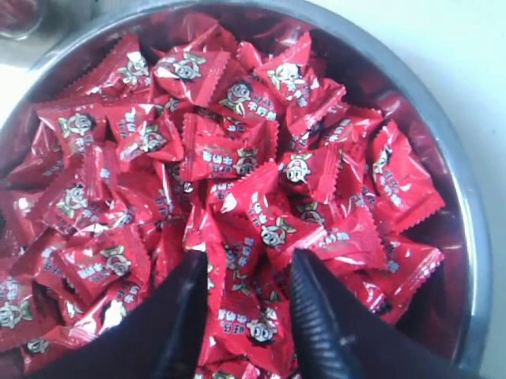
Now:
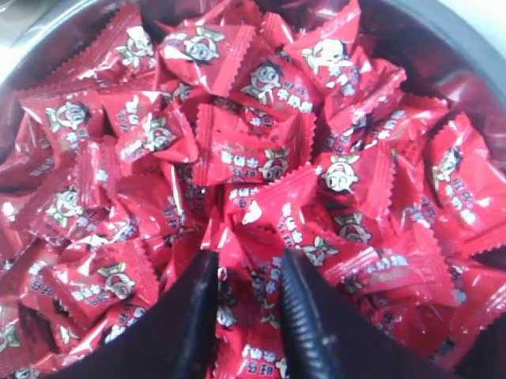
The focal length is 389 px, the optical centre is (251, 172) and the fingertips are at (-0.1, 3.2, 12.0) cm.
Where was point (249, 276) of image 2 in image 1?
[224, 250]
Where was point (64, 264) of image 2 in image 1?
[71, 248]
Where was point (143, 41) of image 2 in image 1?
[140, 63]
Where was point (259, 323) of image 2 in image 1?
[232, 289]
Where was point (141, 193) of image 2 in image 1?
[137, 186]
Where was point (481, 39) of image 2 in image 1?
[401, 63]
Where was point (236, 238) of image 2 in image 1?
[214, 223]
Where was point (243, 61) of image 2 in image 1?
[220, 80]
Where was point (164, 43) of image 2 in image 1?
[157, 65]
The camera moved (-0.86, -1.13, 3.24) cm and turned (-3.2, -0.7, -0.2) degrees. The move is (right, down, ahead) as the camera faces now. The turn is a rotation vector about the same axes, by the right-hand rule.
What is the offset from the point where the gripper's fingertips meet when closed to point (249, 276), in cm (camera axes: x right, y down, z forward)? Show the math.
In image 1: (224, 250)
Lens distortion: small
Without the rotation = (224, 250) rotated by (3.2, 0.7, 0.2) degrees = (229, 227)
Disparity in y = 227 - 276 = -49 px
Pixels from centre = 227 - 172 = 55 px
Depth = (focal length · move down - pixels from centre · move ahead) / disparity = (389 · (-1.13) - 55 · 3.24) / (-49) = (-439.57 - 178.2) / (-49) = -617.77 / (-49) = 12.6 cm
Right of the camera = (x - centre x) · depth / focal length = (249 - 251) · 12.6 / 389 = -0.1 cm
Down from the camera = (y - centre y) · depth / focal length = (276 - 172) · 12.6 / 389 = 3.4 cm
From the fingertips = (right, down, depth) - fingertips = (-0.1, 3.4, 12.6) - (-0.1, 3.2, 12.0) = (0.0, 0.2, 0.6) cm
Between the fingers? yes
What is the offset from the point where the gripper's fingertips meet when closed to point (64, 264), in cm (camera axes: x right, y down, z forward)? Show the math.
In image 1: (71, 248)
Lens distortion: small
Without the rotation = (71, 248) rotated by (3.2, 0.7, 0.2) degrees = (78, 225)
Disparity in y = 225 - 264 = -39 px
Pixels from centre = 225 - 172 = 53 px
Depth = (focal length · move down - pixels from centre · move ahead) / disparity = (389 · (-1.13) - 53 · 3.24) / (-39) = (-439.57 - 171.72) / (-39) = -611.29 / (-39) = 15.7 cm
Right of the camera = (x - centre x) · depth / focal length = (64 - 251) · 15.7 / 389 = -7.5 cm
Down from the camera = (y - centre y) · depth / focal length = (264 - 172) · 15.7 / 389 = 3.7 cm
From the fingertips = (right, down, depth) - fingertips = (-7.5, 3.7, 15.7) - (-0.1, 3.2, 12.0) = (-7.4, 0.5, 3.7) cm
Between the fingers? no
